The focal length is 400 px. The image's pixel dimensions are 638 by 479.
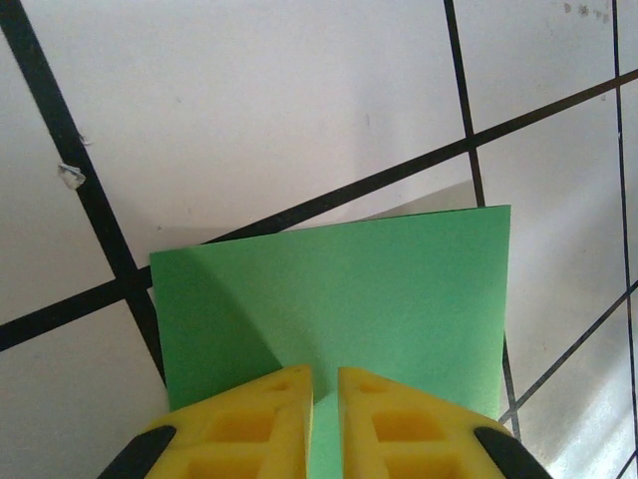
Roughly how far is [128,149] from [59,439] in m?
0.052

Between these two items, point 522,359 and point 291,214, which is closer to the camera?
point 291,214

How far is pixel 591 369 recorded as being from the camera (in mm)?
179

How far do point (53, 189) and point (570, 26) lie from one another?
0.557ft

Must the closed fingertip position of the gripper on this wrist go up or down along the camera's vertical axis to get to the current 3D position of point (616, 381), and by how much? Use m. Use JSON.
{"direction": "down", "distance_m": 0.036}

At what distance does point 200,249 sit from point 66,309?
2.5cm

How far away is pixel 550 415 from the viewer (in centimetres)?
16.3

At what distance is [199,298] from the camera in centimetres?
7.7

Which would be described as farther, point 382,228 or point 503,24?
point 503,24

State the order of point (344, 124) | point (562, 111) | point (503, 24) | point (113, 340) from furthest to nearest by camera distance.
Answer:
point (562, 111), point (503, 24), point (344, 124), point (113, 340)

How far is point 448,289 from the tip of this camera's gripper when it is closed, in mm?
47

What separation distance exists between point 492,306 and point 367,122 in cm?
7.4

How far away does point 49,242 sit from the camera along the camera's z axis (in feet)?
0.210

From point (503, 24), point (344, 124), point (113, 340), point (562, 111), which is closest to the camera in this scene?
point (113, 340)

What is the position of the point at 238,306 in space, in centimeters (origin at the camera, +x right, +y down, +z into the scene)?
(-1.6, 1.3, 8.2)

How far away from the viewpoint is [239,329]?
82mm

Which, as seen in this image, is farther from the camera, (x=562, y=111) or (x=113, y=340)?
(x=562, y=111)

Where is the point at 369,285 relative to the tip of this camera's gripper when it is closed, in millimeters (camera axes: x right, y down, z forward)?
(12, -23, 5)

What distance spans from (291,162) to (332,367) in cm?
5.0

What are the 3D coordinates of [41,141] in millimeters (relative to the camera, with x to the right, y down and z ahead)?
(-44, -16, 62)

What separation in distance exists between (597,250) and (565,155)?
0.168ft

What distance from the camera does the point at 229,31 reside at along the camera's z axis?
7.6cm

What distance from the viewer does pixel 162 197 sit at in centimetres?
7.3

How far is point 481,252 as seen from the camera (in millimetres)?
121

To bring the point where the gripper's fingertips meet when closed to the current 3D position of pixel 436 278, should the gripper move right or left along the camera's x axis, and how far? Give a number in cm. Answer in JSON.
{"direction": "right", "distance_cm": 3.2}

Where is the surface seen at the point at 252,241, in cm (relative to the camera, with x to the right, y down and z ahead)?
(-1.3, 0.0, 8.2)

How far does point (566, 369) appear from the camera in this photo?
16.6cm
